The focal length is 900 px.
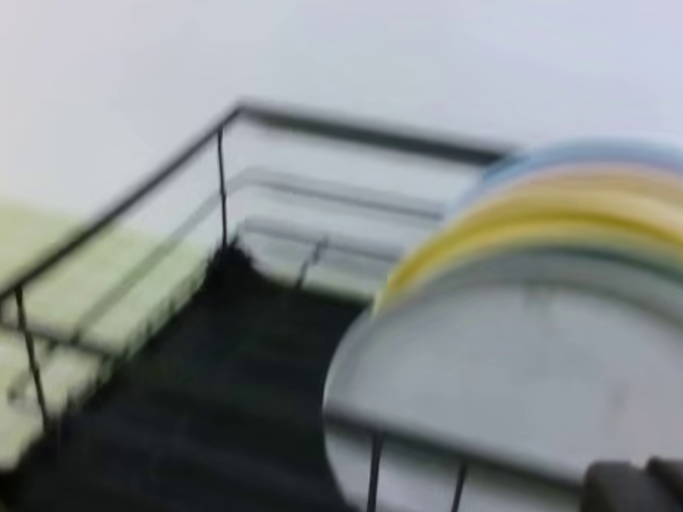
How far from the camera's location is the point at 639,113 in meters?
0.537

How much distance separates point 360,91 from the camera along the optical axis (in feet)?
1.919

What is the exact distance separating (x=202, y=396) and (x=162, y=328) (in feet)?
0.245

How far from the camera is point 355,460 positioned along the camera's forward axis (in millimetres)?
414

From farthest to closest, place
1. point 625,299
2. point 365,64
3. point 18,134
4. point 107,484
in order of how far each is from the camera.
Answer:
point 18,134
point 365,64
point 107,484
point 625,299

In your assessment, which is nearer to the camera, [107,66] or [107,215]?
[107,215]

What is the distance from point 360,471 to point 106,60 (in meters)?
0.368

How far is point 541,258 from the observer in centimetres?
36.8

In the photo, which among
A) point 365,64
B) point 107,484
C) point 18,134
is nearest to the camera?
point 107,484

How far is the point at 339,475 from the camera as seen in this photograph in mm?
420

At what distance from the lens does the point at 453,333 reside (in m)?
0.392

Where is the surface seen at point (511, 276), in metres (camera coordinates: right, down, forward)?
(0.069, 0.009, 0.374)

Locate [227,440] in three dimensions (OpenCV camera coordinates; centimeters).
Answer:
(-6.3, 10.2, 49.6)

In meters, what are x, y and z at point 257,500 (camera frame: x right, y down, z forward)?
(-0.043, 0.126, 0.460)

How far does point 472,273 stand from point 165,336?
259 millimetres

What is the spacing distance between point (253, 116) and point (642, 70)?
240 mm

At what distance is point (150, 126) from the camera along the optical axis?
65.5 cm

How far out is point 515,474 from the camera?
0.336 meters

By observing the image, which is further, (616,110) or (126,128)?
(126,128)

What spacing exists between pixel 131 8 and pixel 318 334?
252 millimetres

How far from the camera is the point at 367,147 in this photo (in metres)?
0.606

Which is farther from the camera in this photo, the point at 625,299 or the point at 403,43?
the point at 403,43

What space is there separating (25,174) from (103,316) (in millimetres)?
187
